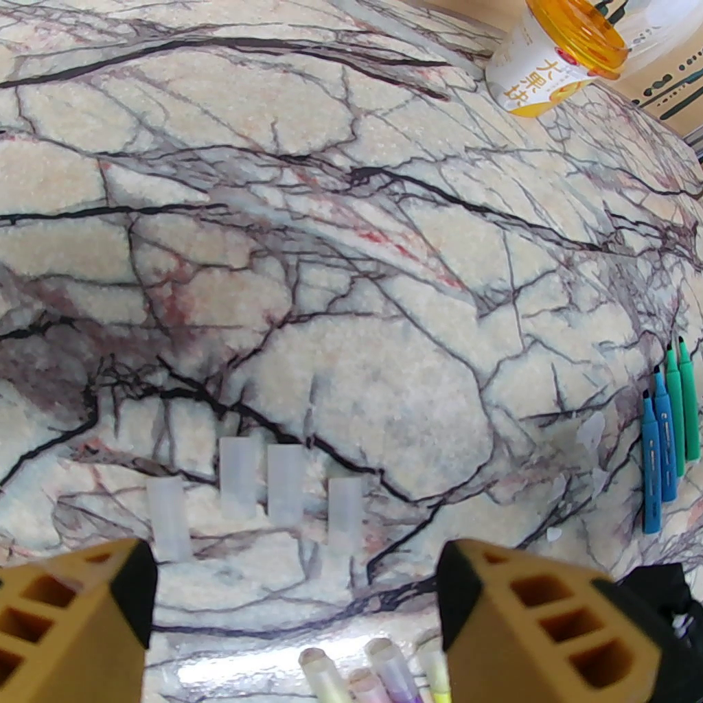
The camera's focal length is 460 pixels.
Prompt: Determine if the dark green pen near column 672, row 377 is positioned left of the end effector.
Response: no

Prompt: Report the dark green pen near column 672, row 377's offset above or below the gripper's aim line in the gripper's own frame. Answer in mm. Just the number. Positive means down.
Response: 79

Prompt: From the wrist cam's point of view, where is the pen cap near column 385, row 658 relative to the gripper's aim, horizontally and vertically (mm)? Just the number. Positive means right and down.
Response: [51, 148]

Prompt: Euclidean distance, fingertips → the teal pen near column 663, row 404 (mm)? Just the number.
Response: 351

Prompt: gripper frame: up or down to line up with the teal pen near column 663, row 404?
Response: down

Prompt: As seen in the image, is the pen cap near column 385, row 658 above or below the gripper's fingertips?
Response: below

